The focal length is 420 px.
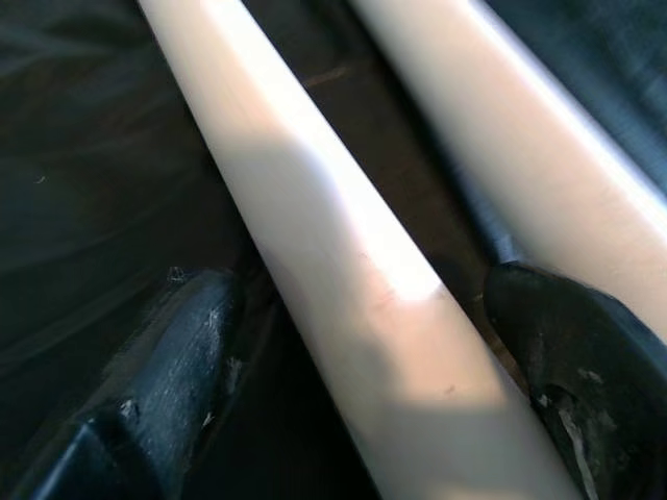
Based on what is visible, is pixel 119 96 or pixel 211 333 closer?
pixel 211 333

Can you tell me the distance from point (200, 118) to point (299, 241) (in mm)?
60

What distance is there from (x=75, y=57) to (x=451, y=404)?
0.177 metres

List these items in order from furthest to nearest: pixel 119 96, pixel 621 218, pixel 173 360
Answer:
pixel 119 96 → pixel 621 218 → pixel 173 360

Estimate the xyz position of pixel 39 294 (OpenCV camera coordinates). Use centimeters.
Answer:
(-8.3, 1.4, 11.8)

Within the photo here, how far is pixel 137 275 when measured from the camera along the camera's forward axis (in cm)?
12.3

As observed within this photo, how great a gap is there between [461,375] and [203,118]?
0.342 feet

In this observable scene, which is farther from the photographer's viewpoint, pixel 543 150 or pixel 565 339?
pixel 543 150

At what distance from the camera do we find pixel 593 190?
0.320ft

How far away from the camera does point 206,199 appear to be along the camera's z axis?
5.37 inches

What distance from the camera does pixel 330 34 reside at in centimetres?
16.8

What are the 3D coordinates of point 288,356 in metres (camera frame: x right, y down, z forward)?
(-0.012, 0.029, 0.109)

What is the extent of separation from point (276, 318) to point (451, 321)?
1.86 inches

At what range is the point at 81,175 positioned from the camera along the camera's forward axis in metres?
0.139

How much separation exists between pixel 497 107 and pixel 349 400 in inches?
3.40

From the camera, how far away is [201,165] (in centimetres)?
14.3

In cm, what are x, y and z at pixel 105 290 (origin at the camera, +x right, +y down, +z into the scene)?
(-6.5, 1.3, 12.0)

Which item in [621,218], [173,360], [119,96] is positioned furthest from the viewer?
[119,96]

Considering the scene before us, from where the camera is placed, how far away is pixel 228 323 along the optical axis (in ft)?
0.299

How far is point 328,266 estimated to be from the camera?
3.86 inches

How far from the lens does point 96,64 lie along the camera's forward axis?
16.0cm

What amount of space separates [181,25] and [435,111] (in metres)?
0.086

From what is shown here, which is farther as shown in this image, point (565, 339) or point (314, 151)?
point (314, 151)
